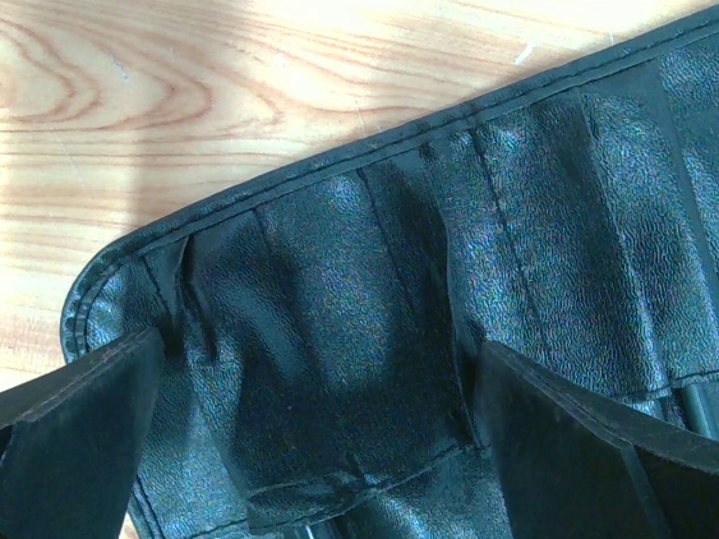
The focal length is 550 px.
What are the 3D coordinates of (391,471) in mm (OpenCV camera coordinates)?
(8, 54, 148)

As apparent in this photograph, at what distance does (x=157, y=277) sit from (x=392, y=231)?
0.205 ft

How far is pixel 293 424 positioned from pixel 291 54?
0.320 ft

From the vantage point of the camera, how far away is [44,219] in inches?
5.62

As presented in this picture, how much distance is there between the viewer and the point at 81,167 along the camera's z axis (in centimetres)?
14.2

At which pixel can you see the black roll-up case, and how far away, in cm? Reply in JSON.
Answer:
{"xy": [561, 198], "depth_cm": 14.7}

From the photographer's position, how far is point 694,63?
144 millimetres

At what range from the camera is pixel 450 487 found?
150 millimetres

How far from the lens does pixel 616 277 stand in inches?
5.82

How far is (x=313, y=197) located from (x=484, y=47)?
6.0 centimetres

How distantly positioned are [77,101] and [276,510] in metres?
0.121

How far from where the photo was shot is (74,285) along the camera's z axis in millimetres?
142

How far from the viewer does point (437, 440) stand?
0.486 ft

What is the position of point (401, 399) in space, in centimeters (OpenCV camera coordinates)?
(1.1, 3.4, 14.7)

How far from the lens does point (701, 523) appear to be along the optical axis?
6.3 centimetres
